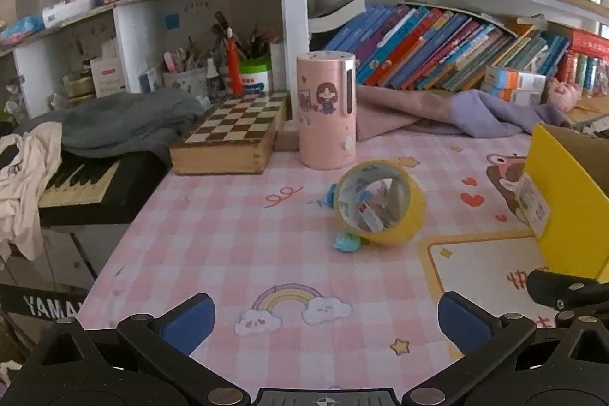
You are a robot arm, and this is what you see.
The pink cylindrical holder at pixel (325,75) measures 8 cm across.
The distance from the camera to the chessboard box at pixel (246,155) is 49 cm.
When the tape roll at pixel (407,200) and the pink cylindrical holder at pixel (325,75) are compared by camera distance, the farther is the pink cylindrical holder.
